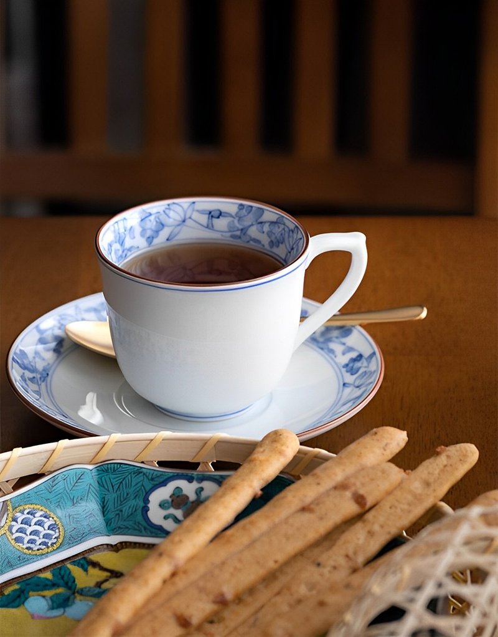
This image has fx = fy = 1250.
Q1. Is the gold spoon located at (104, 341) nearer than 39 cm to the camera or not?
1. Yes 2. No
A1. 2.

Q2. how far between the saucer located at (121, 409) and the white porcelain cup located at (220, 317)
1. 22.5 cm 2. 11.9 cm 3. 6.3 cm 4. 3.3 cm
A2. 3.

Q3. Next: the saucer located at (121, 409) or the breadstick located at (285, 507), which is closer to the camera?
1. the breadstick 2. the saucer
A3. 1.

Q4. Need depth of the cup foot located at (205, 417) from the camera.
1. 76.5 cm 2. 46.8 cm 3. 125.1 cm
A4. 2.

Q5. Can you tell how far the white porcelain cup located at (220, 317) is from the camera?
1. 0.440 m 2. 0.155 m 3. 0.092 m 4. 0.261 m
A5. 1.

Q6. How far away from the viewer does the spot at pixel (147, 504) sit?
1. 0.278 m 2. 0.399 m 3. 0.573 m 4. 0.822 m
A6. 2.

